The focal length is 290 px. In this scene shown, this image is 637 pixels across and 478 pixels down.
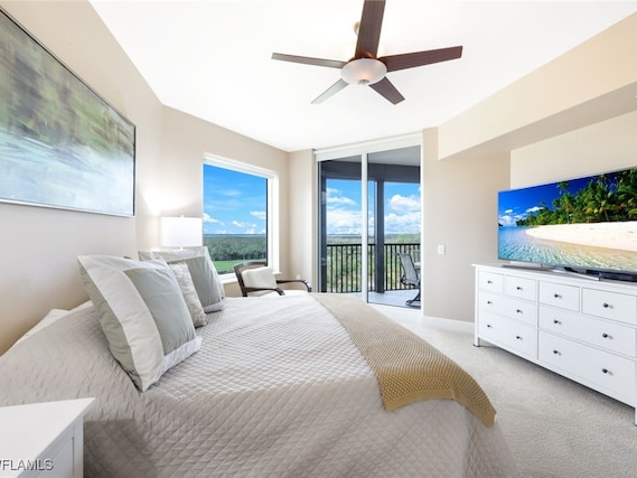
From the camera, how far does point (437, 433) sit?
3.38 feet

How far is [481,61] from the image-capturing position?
2191 mm

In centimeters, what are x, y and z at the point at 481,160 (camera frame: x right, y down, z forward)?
(201, -96, 349)

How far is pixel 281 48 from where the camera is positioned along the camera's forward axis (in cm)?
216

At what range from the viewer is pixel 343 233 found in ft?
15.1

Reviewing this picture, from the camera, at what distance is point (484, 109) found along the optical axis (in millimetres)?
2838

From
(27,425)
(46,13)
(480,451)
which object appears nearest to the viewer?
(27,425)

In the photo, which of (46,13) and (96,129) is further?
(96,129)

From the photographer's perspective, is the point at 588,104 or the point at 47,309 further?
the point at 588,104

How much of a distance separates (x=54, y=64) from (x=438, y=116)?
3.28 m

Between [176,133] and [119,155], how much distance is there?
1265mm

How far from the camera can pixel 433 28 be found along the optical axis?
73.7 inches

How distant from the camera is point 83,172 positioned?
167 cm

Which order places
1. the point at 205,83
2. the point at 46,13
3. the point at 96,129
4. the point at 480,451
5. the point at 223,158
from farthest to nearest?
the point at 223,158, the point at 205,83, the point at 96,129, the point at 46,13, the point at 480,451

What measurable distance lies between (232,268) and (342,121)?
94.5 inches

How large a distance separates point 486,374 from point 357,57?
2656 mm

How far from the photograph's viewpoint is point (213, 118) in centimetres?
348

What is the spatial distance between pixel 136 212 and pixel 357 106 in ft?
7.60

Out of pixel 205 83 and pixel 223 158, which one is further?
pixel 223 158

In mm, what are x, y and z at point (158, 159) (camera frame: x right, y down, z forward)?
(-1576, -790, 3010)

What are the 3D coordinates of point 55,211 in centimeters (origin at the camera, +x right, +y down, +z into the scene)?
(-126, -14, 149)

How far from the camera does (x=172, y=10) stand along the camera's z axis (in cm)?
184

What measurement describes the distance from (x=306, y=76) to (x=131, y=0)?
1225mm
